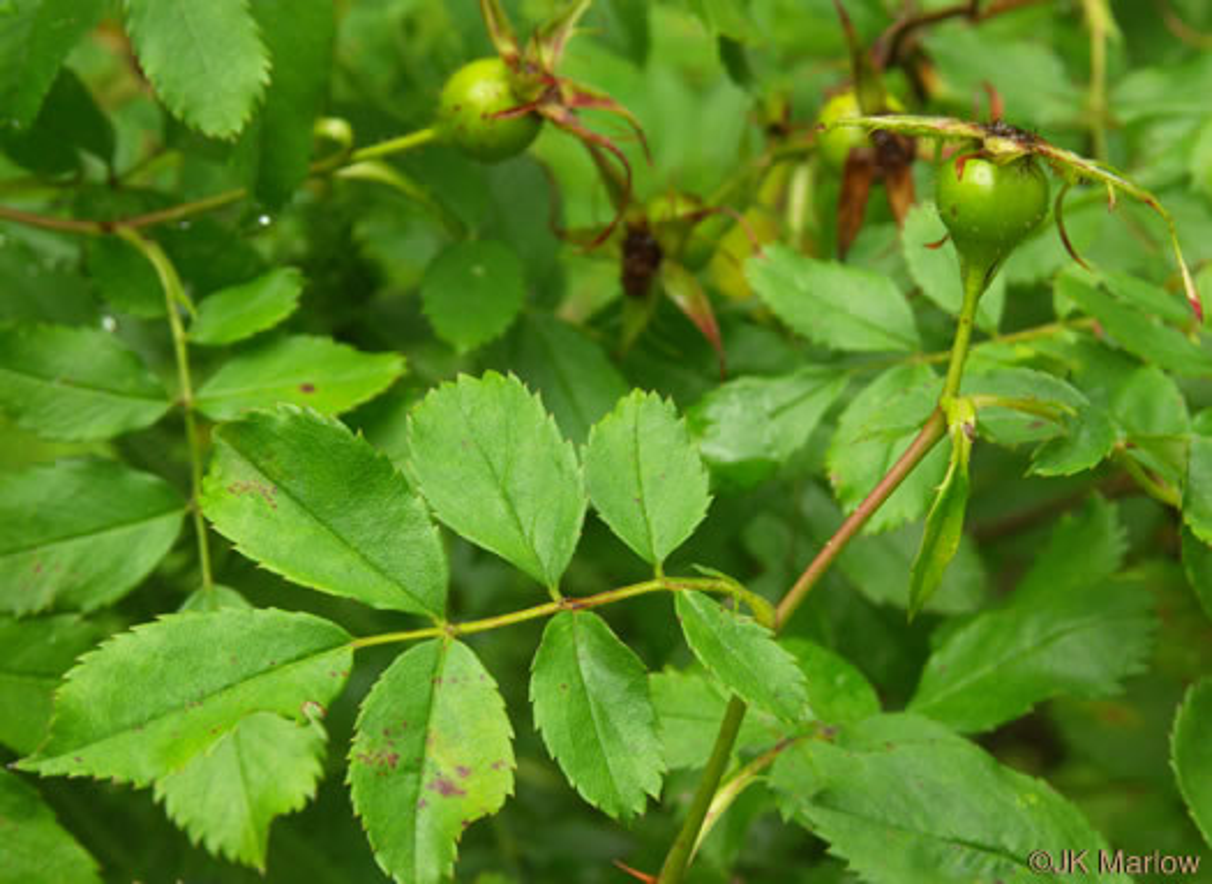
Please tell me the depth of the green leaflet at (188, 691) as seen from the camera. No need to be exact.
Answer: ~17cm.
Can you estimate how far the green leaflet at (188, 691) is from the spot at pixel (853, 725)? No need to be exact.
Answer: ~7cm.
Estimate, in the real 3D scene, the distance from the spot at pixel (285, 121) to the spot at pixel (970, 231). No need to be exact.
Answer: ~8cm.
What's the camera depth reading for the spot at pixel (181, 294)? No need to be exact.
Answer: ~21cm.
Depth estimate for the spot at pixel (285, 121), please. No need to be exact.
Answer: ~21cm.
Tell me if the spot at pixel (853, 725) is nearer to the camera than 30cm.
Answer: Yes.
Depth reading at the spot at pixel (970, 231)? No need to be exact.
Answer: ~17cm.
